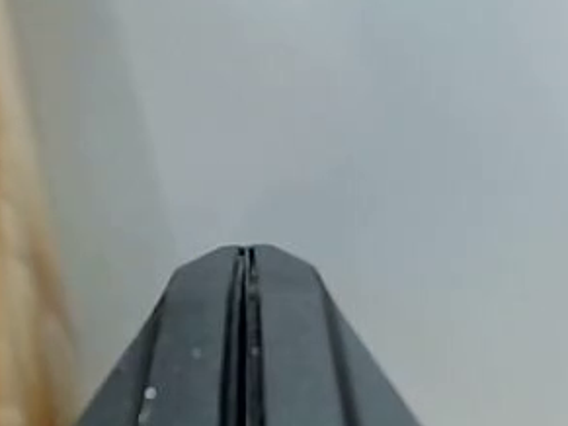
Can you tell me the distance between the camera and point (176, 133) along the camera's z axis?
0.11 meters

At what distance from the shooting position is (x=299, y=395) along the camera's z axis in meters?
0.06

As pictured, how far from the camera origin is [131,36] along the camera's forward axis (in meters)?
0.11

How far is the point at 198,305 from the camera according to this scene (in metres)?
0.07

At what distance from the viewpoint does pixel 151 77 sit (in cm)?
11.1
